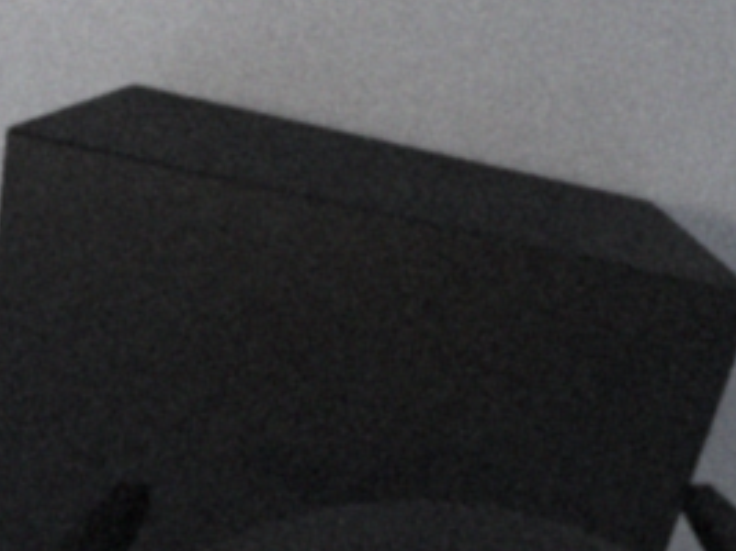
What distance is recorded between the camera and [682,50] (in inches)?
7.93

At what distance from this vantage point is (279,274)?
0.151 metres

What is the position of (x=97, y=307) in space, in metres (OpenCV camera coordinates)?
(-0.049, 0.006, 0.155)

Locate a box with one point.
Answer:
[323,337]

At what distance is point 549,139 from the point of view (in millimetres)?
211

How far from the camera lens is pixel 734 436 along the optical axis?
23.7cm

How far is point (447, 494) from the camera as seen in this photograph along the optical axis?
164 mm

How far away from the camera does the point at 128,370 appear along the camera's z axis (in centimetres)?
15.9

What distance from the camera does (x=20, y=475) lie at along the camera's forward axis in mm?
167

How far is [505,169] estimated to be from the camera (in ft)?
0.691

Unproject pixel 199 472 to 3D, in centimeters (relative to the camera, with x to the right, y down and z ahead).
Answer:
(-3.2, 3.8, 16.5)
